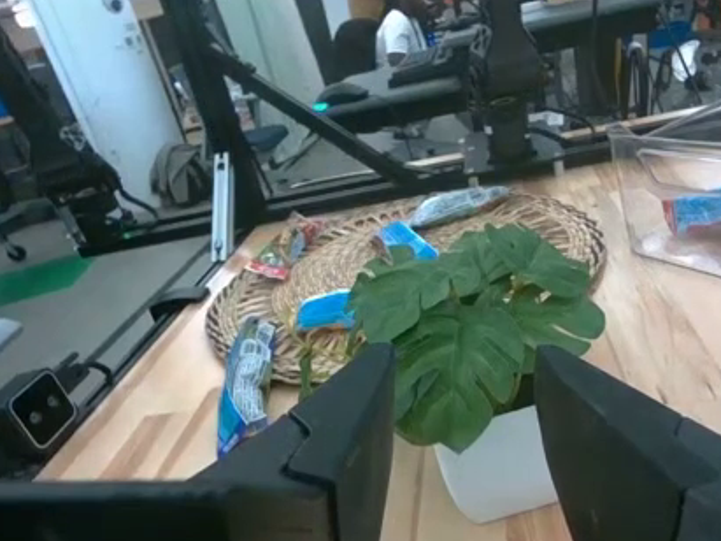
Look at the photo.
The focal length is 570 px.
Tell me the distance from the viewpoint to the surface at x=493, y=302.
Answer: Approx. 22.0cm
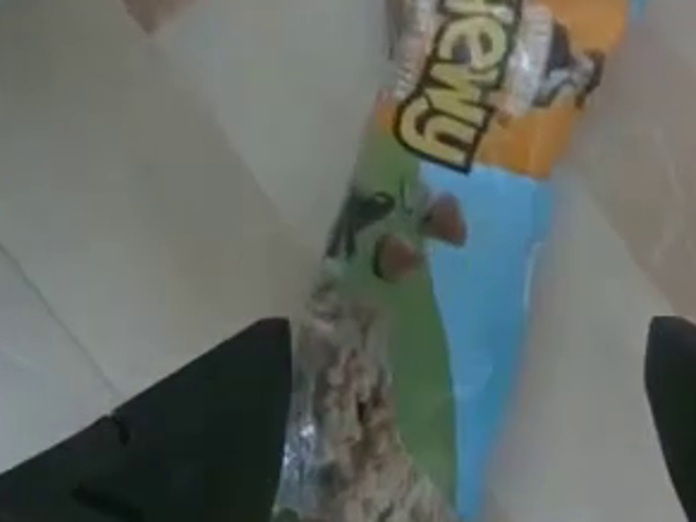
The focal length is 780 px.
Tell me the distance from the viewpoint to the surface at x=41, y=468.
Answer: Approx. 6.7cm
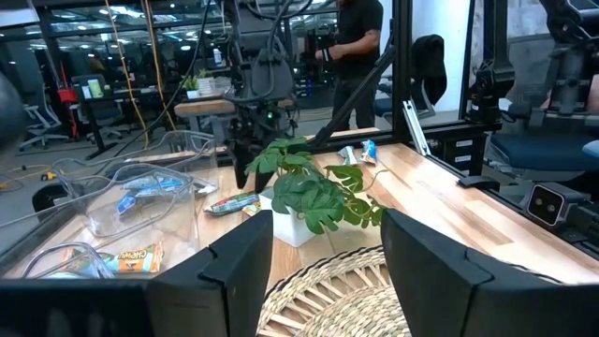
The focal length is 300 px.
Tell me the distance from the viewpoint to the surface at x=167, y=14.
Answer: Approx. 353.6cm
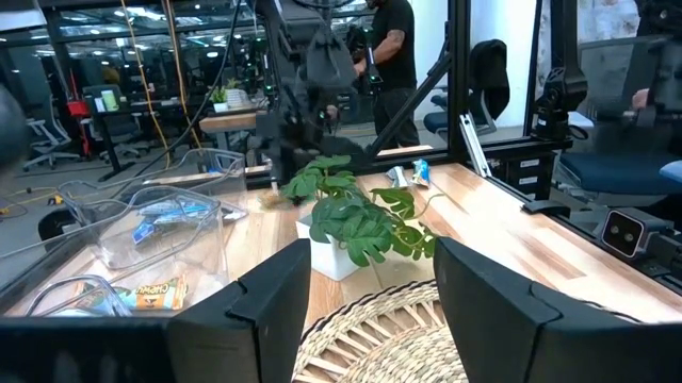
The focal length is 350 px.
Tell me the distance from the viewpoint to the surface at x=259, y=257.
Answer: Approx. 47.6cm
